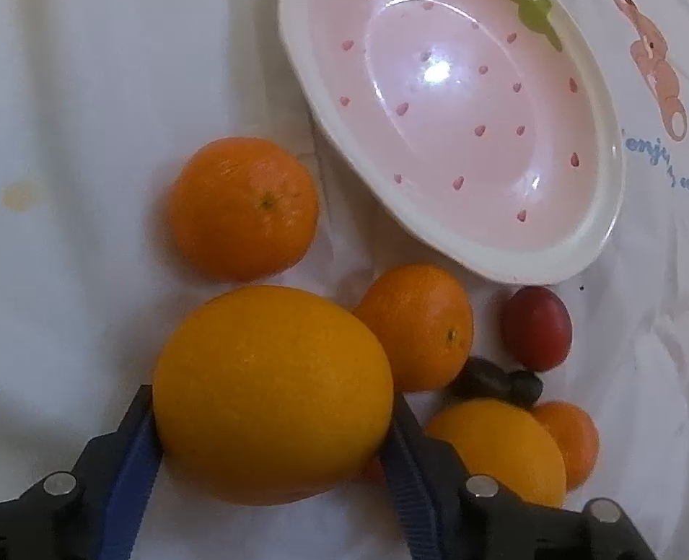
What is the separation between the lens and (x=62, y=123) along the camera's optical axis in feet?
0.357

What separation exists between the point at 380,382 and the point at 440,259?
8.6 cm

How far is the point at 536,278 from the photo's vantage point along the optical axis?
0.543ft

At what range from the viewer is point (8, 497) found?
0.089 m

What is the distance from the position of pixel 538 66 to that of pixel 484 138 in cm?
7.3

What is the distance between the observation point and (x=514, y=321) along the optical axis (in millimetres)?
181

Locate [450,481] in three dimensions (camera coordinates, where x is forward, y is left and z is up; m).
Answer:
(0.081, -0.022, -0.040)

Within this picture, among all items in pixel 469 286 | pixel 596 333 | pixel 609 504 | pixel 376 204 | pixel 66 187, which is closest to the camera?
pixel 609 504

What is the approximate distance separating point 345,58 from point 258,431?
0.152m

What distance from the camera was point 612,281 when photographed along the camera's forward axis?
0.217m

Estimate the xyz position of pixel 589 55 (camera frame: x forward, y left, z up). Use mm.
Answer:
(215, -154, 133)

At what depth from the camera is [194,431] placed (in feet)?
0.285

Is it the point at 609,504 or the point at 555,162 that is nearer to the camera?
the point at 609,504

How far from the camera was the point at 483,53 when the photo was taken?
208 mm

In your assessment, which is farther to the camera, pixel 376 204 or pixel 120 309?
pixel 376 204

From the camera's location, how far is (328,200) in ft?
0.505

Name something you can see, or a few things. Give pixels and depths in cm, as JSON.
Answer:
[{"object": "red plum", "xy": [534, 328], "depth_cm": 17.6}, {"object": "pink strawberry plate", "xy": [594, 248], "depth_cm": 18.8}]
